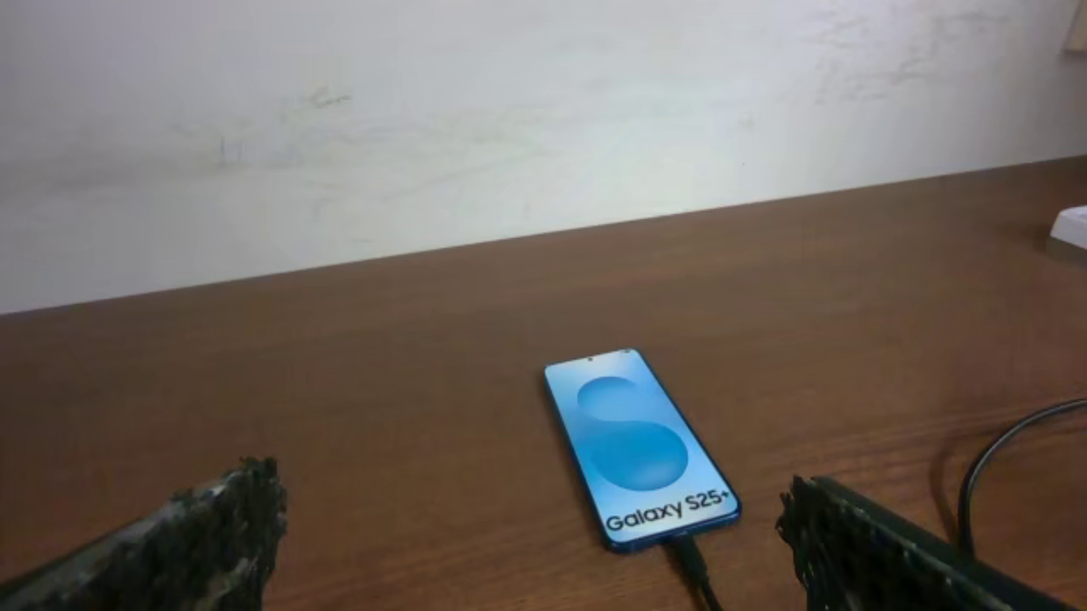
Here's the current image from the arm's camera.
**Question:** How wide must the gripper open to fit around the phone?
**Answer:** about 0.074 meters

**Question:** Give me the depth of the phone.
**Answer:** about 0.300 meters

